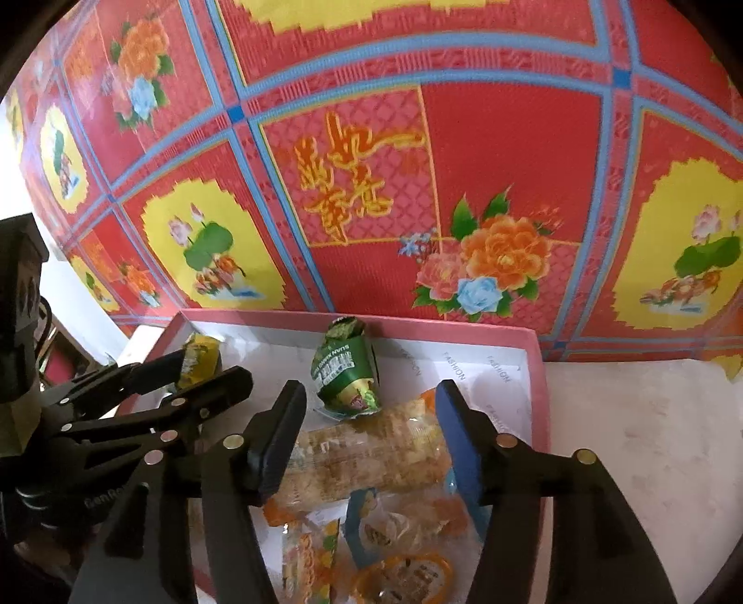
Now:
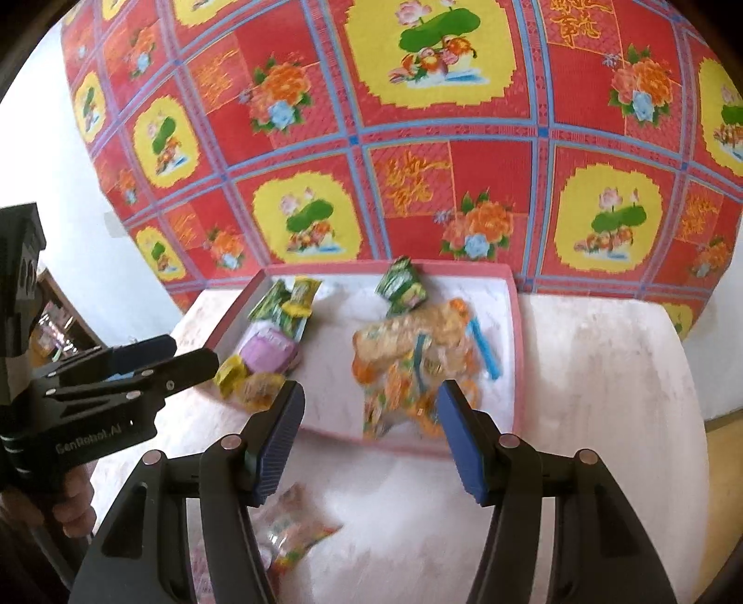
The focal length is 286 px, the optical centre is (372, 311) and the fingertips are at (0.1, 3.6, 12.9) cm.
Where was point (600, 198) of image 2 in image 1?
[695, 221]
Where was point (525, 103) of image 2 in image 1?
[583, 13]
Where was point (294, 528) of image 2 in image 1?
out of view
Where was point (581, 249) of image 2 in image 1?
[650, 301]
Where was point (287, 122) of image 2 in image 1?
[149, 107]
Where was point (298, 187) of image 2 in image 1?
[182, 205]
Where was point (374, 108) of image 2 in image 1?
[261, 45]
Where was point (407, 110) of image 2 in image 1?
[326, 33]
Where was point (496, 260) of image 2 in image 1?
[512, 317]
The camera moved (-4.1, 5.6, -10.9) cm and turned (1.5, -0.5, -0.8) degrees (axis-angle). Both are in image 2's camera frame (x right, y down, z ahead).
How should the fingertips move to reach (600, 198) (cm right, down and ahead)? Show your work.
Match in image 1: (695, 221)
Lens distortion: too large to triangulate
Estimated depth ≈ 16.6 cm
Right of the camera ≈ 18.9 cm
Down from the camera ≈ -9.4 cm
Offset = (right, down, depth) - fingertips = (18.9, -9.4, 16.6) - (0.1, 3.6, 12.9) = (18.8, -13.0, 3.7) cm
Between the fingers? no
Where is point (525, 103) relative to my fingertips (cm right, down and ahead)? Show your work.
Match in image 1: (583, 13)
Lens distortion: too large to triangulate
Estimated depth ≈ 14.0 cm
Right of the camera ≈ 10.8 cm
Down from the camera ≈ -14.7 cm
Offset = (right, down, depth) - fingertips = (10.8, -14.7, 14.0) - (0.1, 3.6, 12.9) = (10.7, -18.3, 1.1) cm
Between the fingers? no
